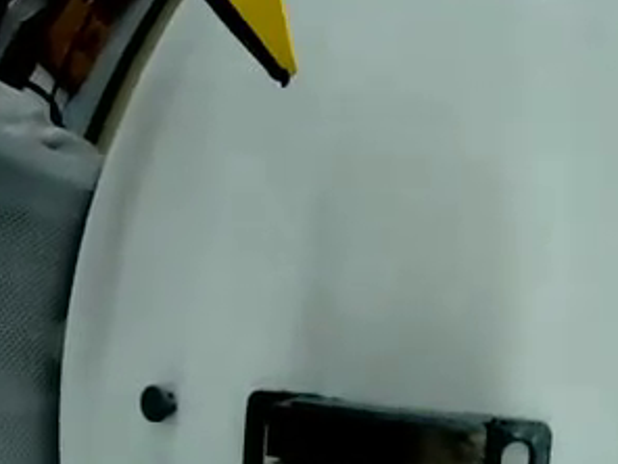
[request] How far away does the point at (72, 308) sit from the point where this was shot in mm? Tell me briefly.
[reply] Somewhere near 269 millimetres.
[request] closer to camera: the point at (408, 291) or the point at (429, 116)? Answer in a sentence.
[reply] The point at (408, 291) is closer.
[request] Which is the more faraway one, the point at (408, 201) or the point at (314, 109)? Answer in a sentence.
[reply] That would be the point at (314, 109).
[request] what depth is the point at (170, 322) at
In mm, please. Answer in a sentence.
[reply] The camera is 234 millimetres from the point at (170, 322).
